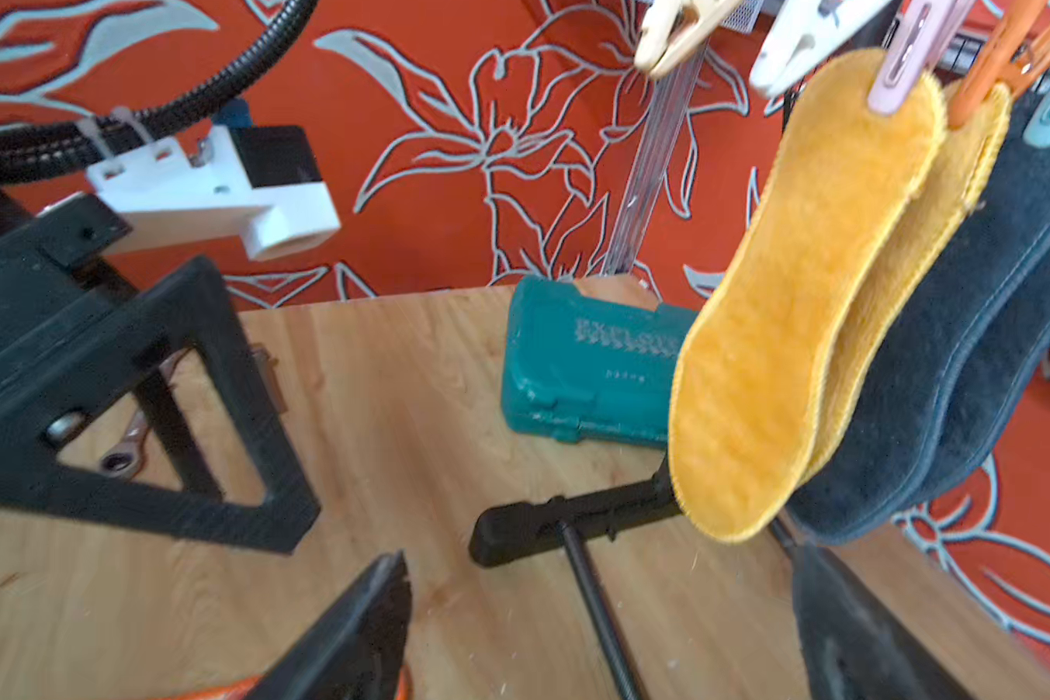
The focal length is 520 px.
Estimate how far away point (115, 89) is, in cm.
42.0
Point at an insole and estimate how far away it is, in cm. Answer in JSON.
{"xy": [853, 161], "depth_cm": 21.5}
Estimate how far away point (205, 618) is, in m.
0.29
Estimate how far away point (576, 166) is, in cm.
71.6
